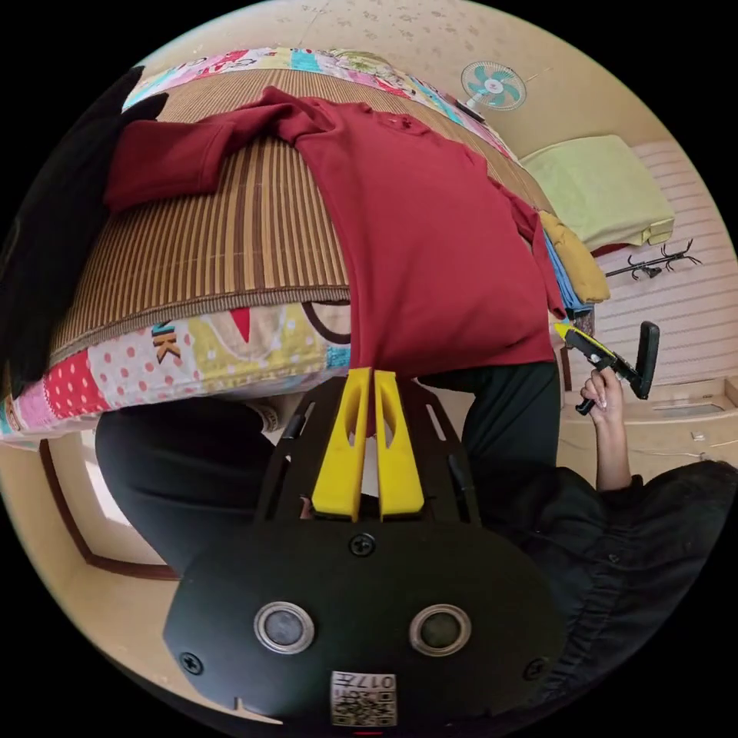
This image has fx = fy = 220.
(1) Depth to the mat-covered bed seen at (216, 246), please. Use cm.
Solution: 14.5 cm
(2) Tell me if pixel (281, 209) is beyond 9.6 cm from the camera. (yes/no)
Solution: yes
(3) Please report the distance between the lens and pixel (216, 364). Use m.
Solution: 0.161 m
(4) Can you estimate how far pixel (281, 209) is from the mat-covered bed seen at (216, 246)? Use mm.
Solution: 79 mm
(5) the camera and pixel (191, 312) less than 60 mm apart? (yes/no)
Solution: no
